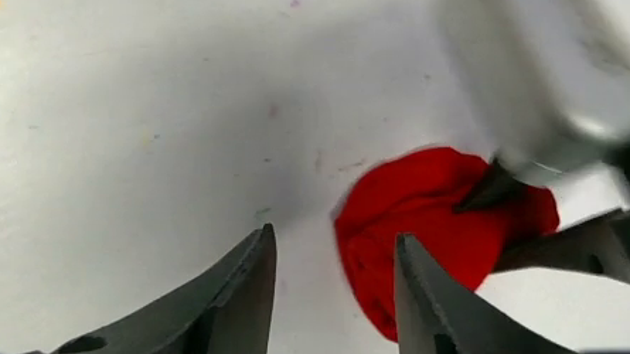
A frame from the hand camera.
From the fingertips, how far forward (along the gripper axis) is the red fabric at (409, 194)?
6.0 cm
Align with the red fabric: left or right?
right
